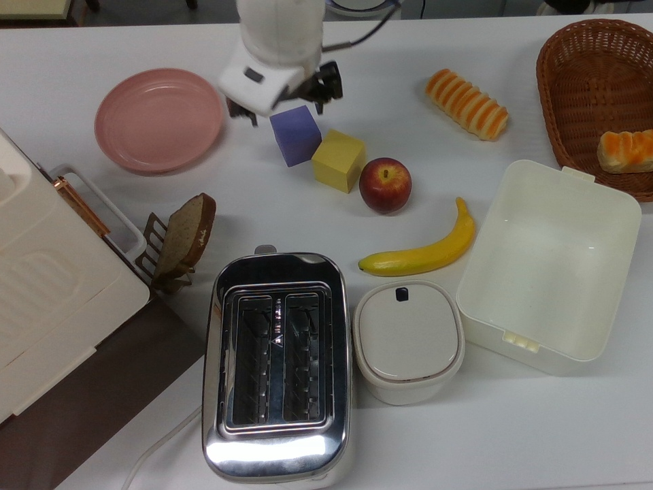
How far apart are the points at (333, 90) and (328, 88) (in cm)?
1.8
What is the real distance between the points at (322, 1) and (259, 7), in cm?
6.3
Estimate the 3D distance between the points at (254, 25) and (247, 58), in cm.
6.9
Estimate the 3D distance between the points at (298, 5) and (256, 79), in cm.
12.2
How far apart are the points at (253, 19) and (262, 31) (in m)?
0.016
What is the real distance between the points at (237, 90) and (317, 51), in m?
0.096
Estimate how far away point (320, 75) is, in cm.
77.6
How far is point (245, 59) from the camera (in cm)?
65.0
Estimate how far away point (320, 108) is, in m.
0.854
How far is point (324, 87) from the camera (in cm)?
82.6
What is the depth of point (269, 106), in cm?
65.6
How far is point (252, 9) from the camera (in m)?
0.564
